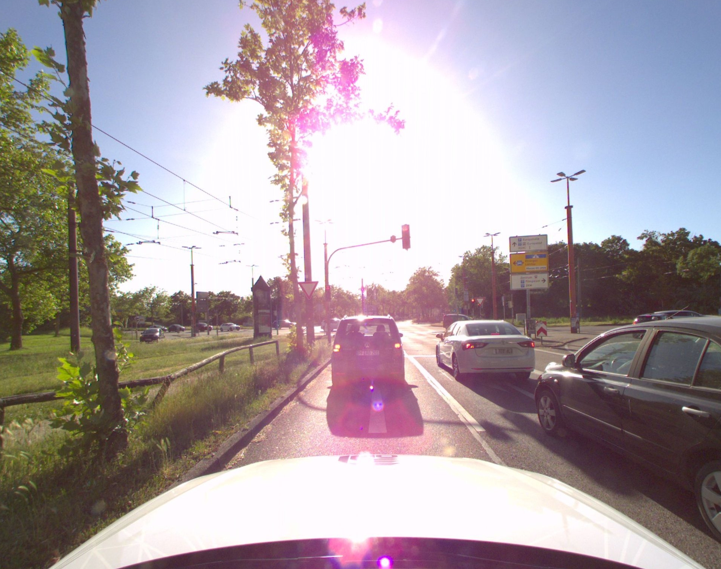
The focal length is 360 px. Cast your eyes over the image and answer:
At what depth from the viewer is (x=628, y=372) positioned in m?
3.36

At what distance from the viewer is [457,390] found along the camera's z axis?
24.2 ft

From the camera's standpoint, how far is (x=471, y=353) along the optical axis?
8135mm

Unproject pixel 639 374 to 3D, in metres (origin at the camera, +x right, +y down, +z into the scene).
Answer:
(2.63, 0.84, 3.35)

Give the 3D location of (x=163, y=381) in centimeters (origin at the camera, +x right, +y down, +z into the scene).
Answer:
(-297, 145, 539)

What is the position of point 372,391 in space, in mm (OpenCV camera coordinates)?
(251, 2231, 7470)

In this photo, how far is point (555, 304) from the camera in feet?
216

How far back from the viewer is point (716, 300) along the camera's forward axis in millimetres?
55101

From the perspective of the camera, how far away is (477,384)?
8042mm

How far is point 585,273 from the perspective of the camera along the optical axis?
6002 cm

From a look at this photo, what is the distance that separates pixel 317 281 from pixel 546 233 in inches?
597

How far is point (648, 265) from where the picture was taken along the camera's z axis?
61.4 meters

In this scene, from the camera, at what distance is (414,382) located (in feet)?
28.3

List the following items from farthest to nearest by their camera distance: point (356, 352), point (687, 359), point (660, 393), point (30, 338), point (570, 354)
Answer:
point (30, 338) → point (356, 352) → point (570, 354) → point (687, 359) → point (660, 393)

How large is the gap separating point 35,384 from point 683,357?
1195 centimetres

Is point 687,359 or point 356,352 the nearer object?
point 687,359

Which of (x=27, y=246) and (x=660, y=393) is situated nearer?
(x=660, y=393)

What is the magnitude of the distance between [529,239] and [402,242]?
385 inches

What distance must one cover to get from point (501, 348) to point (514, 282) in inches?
615

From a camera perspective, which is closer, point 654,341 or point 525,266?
point 654,341

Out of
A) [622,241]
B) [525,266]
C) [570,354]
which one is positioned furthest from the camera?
[622,241]

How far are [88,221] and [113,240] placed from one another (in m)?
31.4

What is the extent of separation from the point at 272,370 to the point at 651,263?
73.6m
